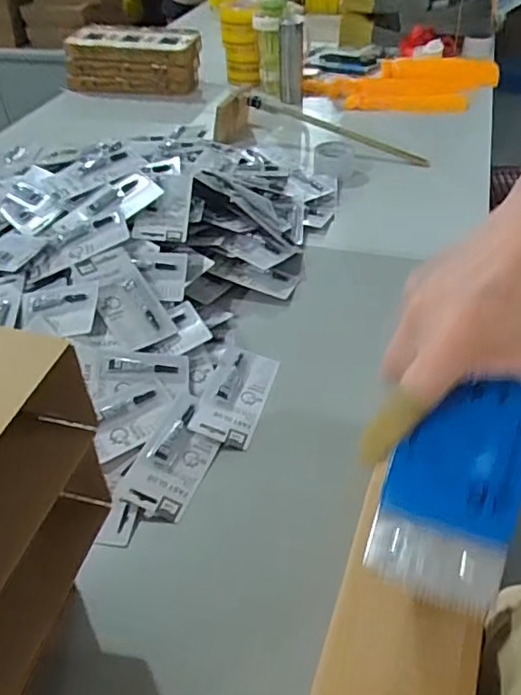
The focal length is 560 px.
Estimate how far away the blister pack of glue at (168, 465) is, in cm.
65.6
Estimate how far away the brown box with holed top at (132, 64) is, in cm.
154.5
